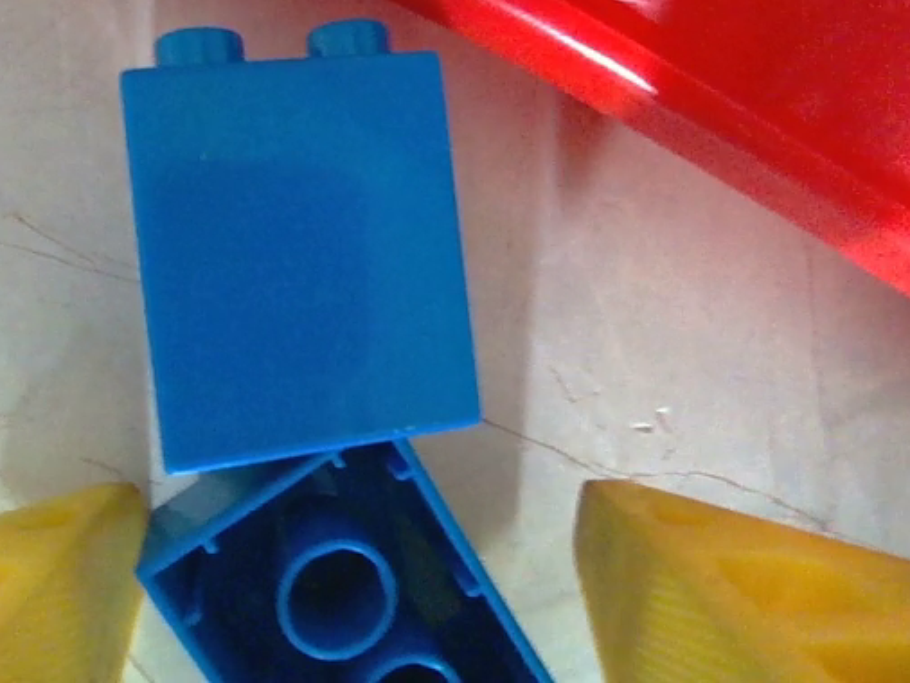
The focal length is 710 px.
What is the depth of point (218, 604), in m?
0.08
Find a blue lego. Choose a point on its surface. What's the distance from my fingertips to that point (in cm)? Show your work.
Where the fingertips would meet: at (359, 521), depth ~ 9.3 cm
Blue lego: at (369, 606), depth ~ 7.9 cm
Forward = object depth - fingertip depth = 7.9 - 9.3 = -1.4 cm
Right of the fingertips ~ 0.1 cm
Down from the fingertips ~ 0.5 cm
Straight-line distance = sqrt(forward**2 + right**2 + down**2) = sqrt((-1.4)**2 + 0.1**2 + 0.5**2) = 1.5 cm
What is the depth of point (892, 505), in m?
0.12
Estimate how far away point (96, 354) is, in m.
0.09
